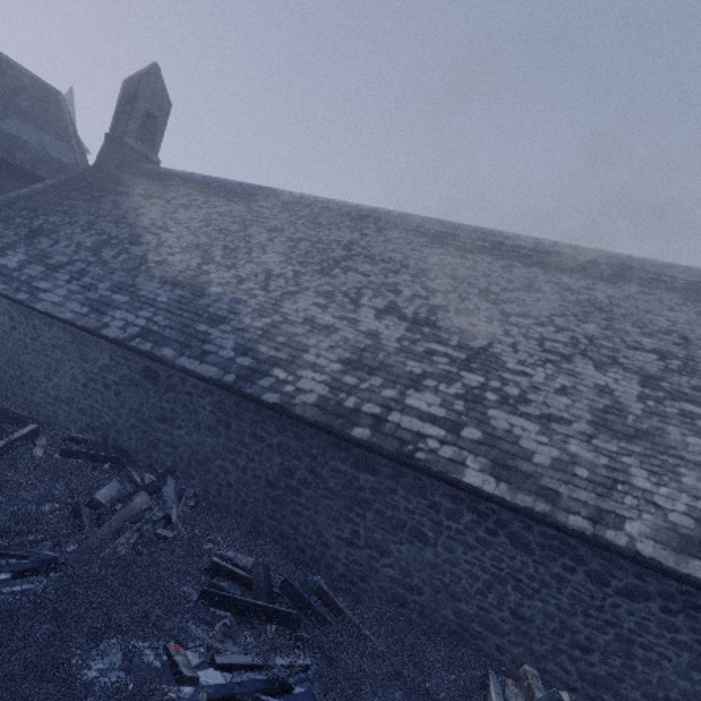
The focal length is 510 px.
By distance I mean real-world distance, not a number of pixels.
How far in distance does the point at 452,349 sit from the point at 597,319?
3645 mm

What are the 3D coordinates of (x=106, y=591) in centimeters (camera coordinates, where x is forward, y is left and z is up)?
(633, 322, -318)

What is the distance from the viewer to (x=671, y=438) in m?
8.55

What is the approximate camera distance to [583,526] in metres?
7.15

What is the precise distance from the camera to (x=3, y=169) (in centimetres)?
2121

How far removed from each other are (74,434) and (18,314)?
14.1 ft

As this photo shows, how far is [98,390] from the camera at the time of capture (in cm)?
1212

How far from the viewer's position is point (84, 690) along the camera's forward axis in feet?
15.7

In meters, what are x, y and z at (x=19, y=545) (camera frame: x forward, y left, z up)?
(6.84, 4.66, -2.76)

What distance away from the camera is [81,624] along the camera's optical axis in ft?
17.9

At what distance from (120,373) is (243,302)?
3370 millimetres

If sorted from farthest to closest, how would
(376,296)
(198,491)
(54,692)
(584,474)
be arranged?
(376,296), (198,491), (584,474), (54,692)

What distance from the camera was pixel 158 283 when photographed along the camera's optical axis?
13.9m

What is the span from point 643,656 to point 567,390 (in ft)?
15.2

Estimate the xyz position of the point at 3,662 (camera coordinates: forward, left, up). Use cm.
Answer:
(465, 342, -307)

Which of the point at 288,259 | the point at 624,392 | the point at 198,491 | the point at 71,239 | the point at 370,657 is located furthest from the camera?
the point at 71,239

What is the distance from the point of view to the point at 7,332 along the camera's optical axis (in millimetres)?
13988

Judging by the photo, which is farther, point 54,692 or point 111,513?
point 111,513

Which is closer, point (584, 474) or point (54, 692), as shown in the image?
point (54, 692)

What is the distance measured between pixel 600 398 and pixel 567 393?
0.59 m

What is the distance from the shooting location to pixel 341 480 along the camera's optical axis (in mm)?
9051

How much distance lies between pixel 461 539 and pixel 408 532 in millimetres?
925

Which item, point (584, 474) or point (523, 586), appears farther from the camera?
point (584, 474)
